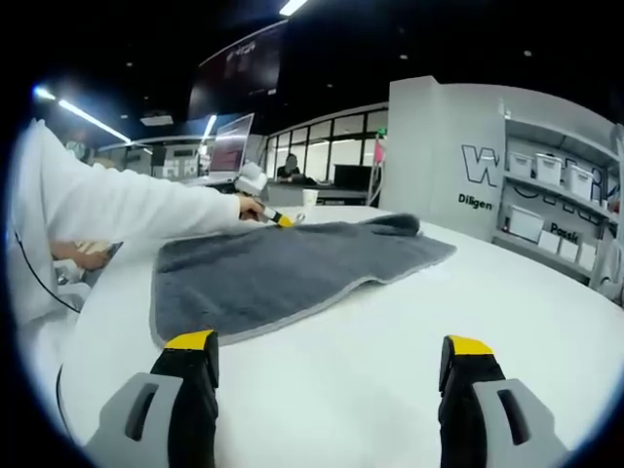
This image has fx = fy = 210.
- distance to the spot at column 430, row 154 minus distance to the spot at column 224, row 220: 1.84 m.
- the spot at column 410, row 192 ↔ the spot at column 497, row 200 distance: 1.20 m.
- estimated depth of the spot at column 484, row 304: 0.25 m.
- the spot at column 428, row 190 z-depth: 2.38 m.
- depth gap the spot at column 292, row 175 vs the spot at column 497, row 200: 1.42 m.
